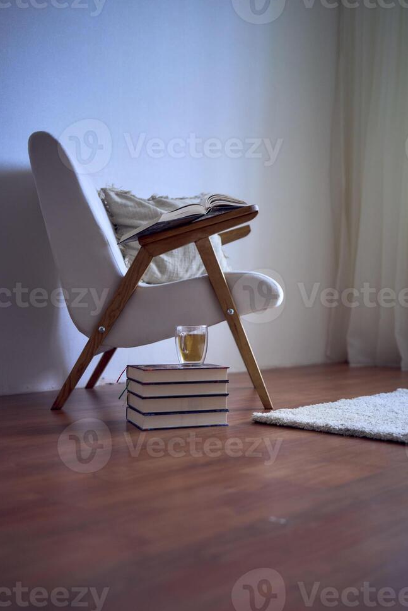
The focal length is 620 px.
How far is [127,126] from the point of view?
2.83 m

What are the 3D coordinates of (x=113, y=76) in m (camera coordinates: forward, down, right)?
(2.77, -1.02, -0.40)

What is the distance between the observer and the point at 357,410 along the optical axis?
1866 millimetres

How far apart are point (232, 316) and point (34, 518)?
1.10m

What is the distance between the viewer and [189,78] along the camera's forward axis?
311 centimetres

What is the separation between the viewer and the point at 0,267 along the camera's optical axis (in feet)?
7.80

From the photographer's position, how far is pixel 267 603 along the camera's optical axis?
2.25 feet

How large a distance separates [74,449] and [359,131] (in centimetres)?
318

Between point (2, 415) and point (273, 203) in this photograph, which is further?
point (273, 203)

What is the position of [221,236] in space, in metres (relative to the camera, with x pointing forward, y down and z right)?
(2.78, -0.31, 0.08)

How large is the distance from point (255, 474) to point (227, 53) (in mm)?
2700

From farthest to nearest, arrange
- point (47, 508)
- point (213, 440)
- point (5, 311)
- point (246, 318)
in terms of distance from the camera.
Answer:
1. point (246, 318)
2. point (5, 311)
3. point (213, 440)
4. point (47, 508)

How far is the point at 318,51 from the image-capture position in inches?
154

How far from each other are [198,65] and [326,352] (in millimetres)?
1924

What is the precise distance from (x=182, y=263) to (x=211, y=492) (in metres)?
1.57

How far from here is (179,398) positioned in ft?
5.34

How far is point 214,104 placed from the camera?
10.6ft

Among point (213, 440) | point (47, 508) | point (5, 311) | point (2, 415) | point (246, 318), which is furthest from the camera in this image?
point (246, 318)

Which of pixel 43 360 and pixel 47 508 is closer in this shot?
pixel 47 508

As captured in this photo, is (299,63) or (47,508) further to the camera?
(299,63)

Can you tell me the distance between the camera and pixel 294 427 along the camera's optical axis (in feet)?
5.49

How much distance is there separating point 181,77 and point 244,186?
69 centimetres

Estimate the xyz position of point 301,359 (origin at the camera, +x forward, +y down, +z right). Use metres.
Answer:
(3.84, 0.33, 0.60)
